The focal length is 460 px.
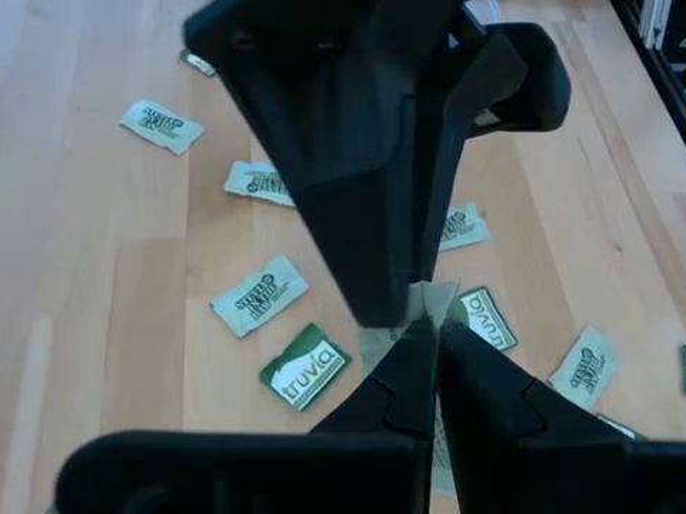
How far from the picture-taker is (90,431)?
28.2cm

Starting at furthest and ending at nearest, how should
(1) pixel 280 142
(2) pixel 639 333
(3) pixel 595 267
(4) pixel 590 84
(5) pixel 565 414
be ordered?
(4) pixel 590 84 > (3) pixel 595 267 > (2) pixel 639 333 > (1) pixel 280 142 > (5) pixel 565 414

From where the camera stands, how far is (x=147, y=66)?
41.4 cm

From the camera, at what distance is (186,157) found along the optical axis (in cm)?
37.5

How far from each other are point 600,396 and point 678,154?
10.68 inches

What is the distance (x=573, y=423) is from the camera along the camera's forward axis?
0.06 metres

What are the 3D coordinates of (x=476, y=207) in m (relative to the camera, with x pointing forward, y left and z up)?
(0.379, -0.111, 0.041)

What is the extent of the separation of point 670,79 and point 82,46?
1.912ft

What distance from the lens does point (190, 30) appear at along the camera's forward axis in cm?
11.2

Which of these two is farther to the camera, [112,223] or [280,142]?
[112,223]

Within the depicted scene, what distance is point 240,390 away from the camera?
0.983ft

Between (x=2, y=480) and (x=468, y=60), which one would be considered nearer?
(x=468, y=60)

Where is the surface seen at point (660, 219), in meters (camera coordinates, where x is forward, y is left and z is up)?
(0.390, -0.283, 0.034)

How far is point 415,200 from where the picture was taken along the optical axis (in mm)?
115

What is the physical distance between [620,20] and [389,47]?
0.57 m

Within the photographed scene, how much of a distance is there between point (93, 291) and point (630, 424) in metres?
0.38

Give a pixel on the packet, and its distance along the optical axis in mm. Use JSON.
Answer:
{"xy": [416, 306], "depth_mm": 108}

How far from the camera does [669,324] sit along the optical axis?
344mm
